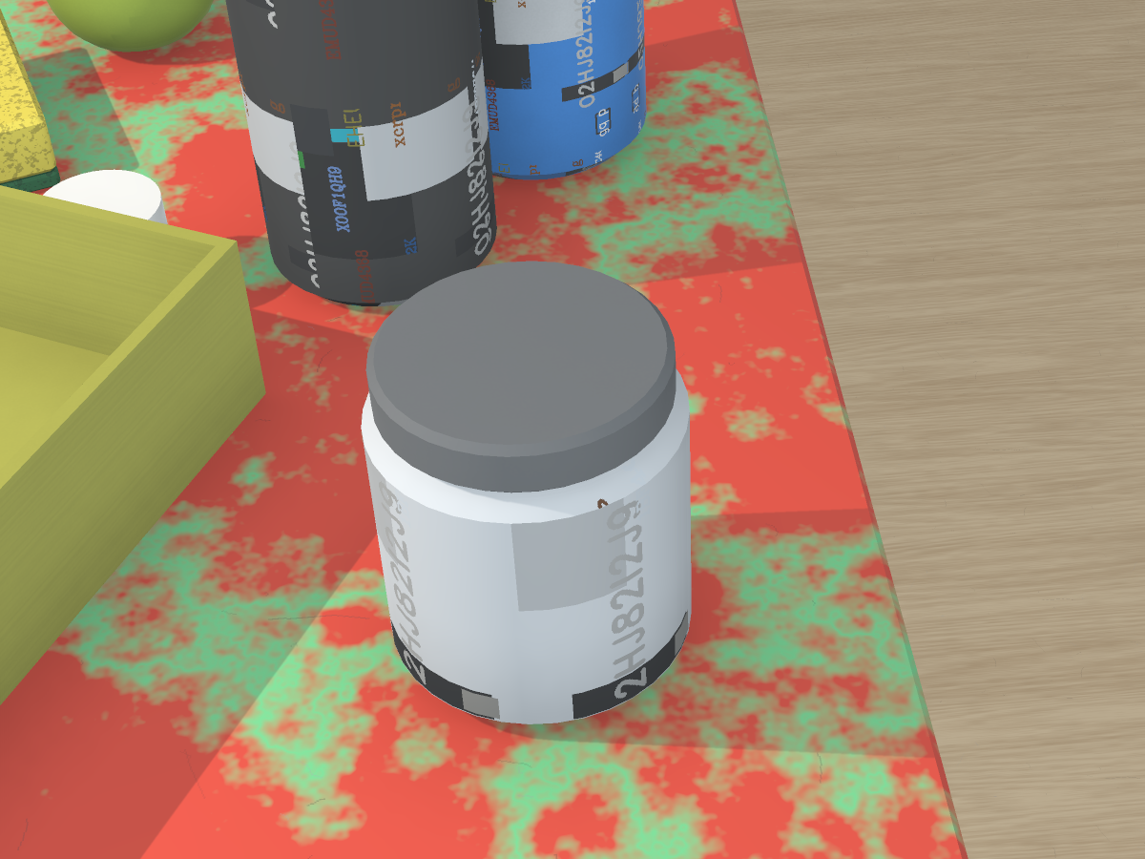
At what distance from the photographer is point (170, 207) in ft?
2.31

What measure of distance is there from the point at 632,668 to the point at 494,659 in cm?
3.7

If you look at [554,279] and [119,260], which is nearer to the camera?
[554,279]

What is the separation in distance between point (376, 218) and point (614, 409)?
192 mm

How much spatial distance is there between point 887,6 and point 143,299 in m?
1.71

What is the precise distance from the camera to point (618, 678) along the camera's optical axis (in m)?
0.50

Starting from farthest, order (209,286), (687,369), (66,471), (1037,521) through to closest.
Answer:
(1037,521) > (687,369) > (209,286) > (66,471)

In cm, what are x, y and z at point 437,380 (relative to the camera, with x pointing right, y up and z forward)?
(-3.2, 1.2, 47.0)

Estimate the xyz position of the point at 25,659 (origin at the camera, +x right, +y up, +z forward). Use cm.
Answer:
(-14.9, -6.2, 53.3)

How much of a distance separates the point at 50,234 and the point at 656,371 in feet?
0.78

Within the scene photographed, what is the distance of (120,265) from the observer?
1.989 ft

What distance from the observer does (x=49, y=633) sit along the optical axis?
1.776ft

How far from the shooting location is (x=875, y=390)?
1.69m

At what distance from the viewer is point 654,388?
464 millimetres

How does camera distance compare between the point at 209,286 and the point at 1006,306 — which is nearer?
the point at 209,286

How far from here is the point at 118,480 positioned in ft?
1.82

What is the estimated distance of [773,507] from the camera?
573 mm
